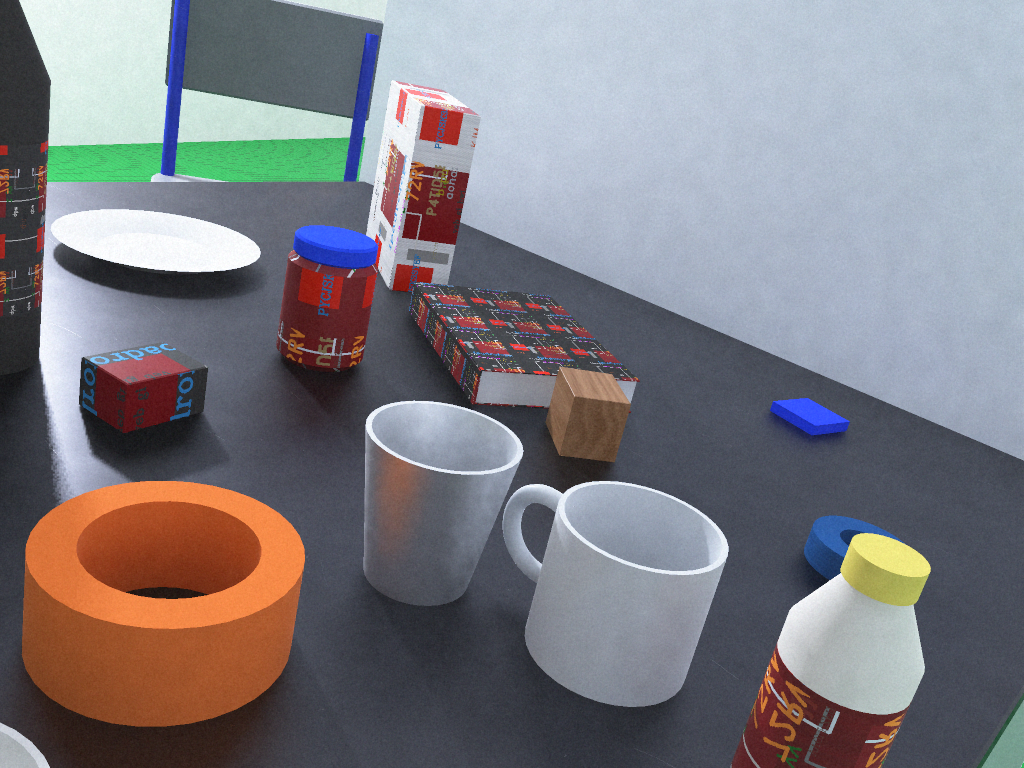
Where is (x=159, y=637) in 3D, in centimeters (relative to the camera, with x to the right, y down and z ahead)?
(-13.5, 9.7, 38.2)

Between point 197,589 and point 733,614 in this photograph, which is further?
point 733,614

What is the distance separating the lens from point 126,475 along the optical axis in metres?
0.57

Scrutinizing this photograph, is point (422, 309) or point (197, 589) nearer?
point (197, 589)

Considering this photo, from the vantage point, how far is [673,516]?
1.701 ft

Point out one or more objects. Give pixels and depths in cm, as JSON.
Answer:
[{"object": "bottle", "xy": [842, 666], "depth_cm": 37.3}, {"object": "box", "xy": [420, 184], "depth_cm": 95.0}]

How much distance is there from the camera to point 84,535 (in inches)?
16.95

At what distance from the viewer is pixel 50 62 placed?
385.5cm

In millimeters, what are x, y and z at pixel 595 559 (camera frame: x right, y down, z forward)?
(38, 80, 452)

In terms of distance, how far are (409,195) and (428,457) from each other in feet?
1.52

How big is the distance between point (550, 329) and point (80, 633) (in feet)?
1.84

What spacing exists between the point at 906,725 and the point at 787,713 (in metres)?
0.16

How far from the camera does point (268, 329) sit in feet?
2.69

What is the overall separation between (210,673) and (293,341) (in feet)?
1.26

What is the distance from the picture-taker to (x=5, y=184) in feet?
1.97

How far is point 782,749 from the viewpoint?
39.3 cm

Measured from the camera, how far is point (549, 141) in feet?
3.97
